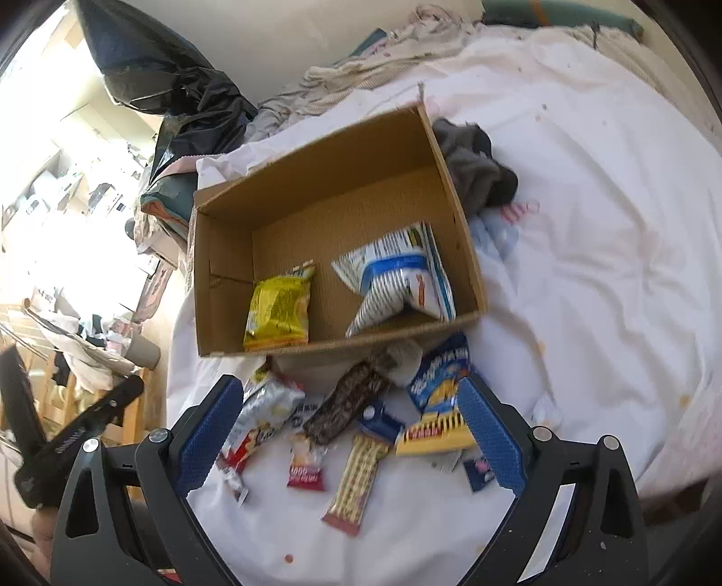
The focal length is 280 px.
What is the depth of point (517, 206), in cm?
26.5
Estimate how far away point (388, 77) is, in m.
0.634
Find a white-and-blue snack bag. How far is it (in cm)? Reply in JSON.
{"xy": [397, 280], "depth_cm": 22.6}
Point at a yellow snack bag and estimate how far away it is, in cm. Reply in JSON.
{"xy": [278, 311], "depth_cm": 28.7}
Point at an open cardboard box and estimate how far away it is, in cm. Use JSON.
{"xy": [469, 253], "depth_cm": 17.1}
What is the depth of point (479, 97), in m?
0.376
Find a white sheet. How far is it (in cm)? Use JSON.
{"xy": [587, 293], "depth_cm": 18.5}
